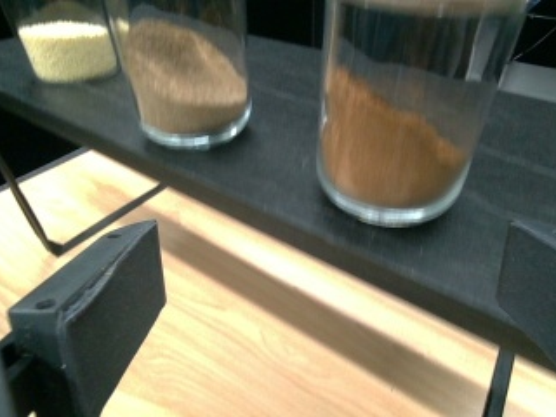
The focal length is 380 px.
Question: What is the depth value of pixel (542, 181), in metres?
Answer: approximately 0.156 m

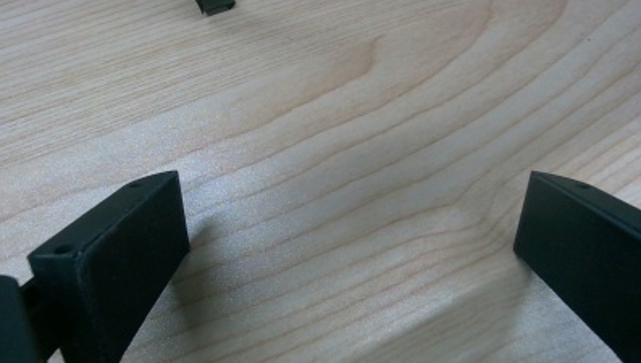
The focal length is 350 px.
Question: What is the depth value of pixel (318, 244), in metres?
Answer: approximately 0.121 m

